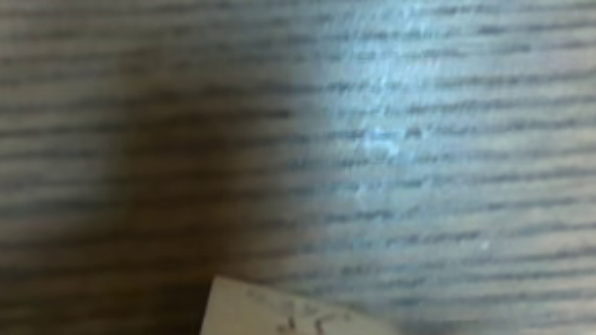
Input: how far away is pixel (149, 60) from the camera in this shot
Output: 4.4in
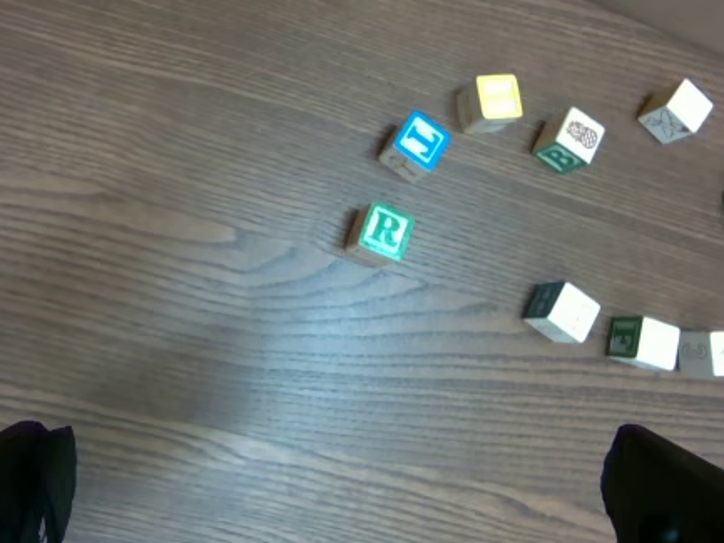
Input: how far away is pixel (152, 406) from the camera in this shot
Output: 12.4in
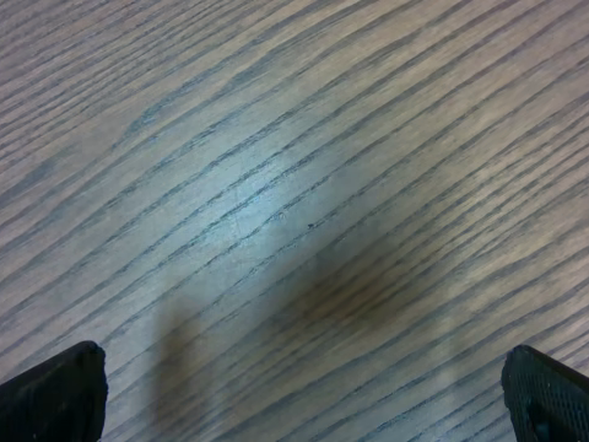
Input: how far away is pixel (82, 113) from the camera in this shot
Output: 6.1in
